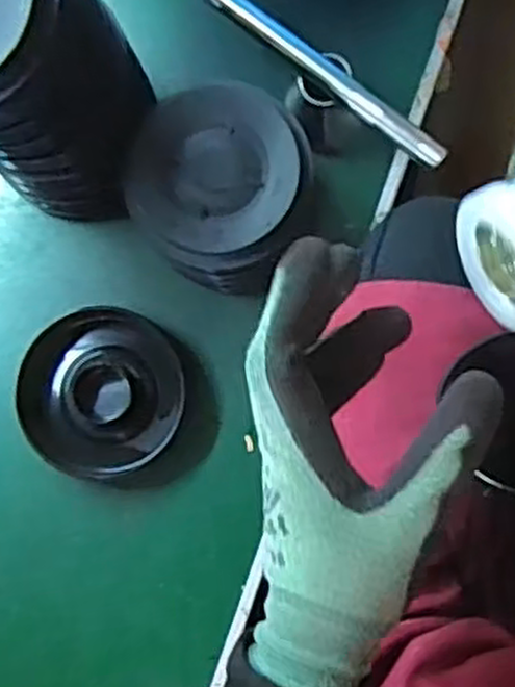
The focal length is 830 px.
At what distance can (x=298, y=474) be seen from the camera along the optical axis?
1.022 feet

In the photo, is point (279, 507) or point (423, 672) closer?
point (279, 507)

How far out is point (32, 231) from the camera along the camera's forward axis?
0.660m

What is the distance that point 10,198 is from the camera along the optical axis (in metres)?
0.663

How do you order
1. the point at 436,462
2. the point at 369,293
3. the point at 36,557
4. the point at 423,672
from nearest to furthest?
1. the point at 436,462
2. the point at 423,672
3. the point at 369,293
4. the point at 36,557

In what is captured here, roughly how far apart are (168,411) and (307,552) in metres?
0.324

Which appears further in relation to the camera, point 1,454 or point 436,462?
point 1,454

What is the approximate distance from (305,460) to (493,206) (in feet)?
0.404

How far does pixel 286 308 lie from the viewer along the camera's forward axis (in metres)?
0.319

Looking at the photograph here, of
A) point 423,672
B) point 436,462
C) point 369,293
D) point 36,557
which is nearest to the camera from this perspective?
point 436,462

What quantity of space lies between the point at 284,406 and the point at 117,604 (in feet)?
1.156

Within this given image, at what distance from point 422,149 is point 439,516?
336 millimetres

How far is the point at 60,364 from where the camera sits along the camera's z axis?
61.9 centimetres

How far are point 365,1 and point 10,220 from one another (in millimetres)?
318

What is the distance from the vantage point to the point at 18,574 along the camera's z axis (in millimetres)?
606

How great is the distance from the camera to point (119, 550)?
0.602 meters

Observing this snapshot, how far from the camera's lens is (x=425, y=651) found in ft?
1.511

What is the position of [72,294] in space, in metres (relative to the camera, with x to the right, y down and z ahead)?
(-0.141, -0.036, 0.658)

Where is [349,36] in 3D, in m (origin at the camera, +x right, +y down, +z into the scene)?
(0.072, -0.234, 0.666)

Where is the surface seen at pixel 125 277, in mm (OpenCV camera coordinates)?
(-102, -49, 665)

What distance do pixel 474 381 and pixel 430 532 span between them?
0.192ft

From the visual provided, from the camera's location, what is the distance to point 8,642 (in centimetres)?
60.4

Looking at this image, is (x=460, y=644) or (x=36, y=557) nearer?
(x=460, y=644)
